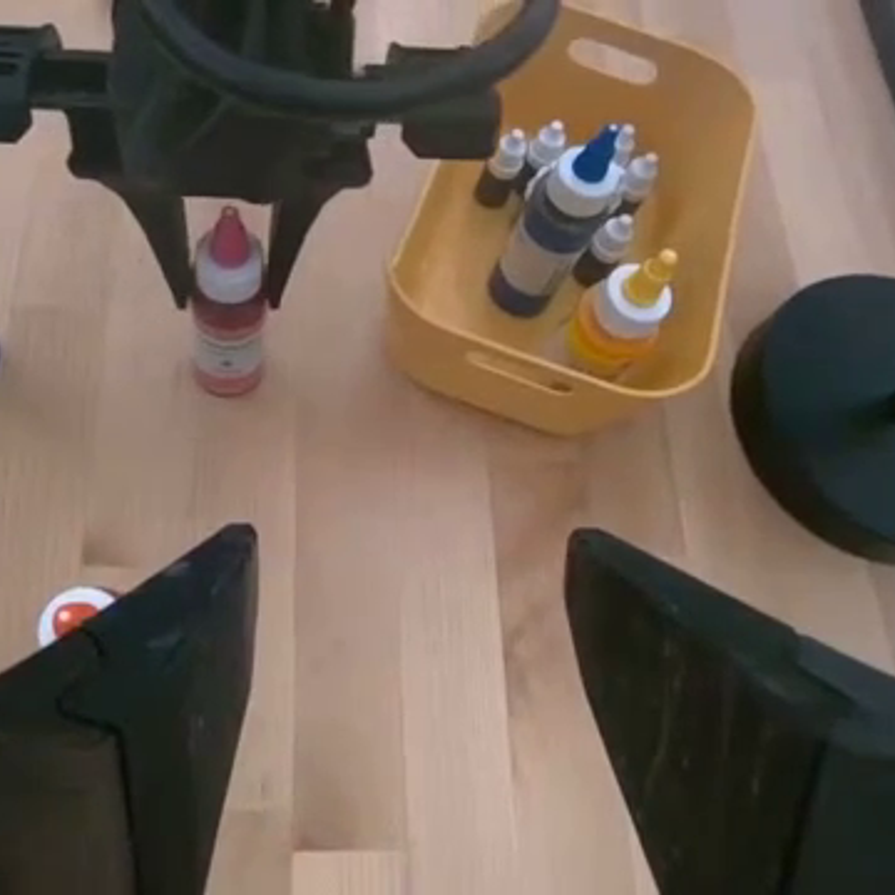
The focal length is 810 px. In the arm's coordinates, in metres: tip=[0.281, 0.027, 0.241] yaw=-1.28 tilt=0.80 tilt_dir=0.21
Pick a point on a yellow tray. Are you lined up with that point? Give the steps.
Yellow tray: at (471, 351)
Where the gripper would land if lowered vertically: (312, 745)
Gap right in the picture ~ 0.060 m
Gap up in the picture ~ 0.152 m
Picture right, in the arm's axes = (cos(yaw), sin(yaw)) = (cos(-1.28), sin(-1.28)) = (0.287, -0.958)
Picture up, in the arm's axes = (-sin(yaw), cos(yaw)) = (0.958, 0.287)
Move = gap right * picture right + gap up * picture up = 0.060 * (0.287, -0.958) + 0.152 * (0.958, 0.287) = (0.163, -0.014) m
Goal = tip + move = (0.281, 0.027) + (0.163, -0.014) = (0.444, 0.013) m
Distance to move = sqrt(0.163**2 + (-0.014)**2) = 0.164 m
Lined up (within 0.02 m)? 0.164 >= 0.02, so no
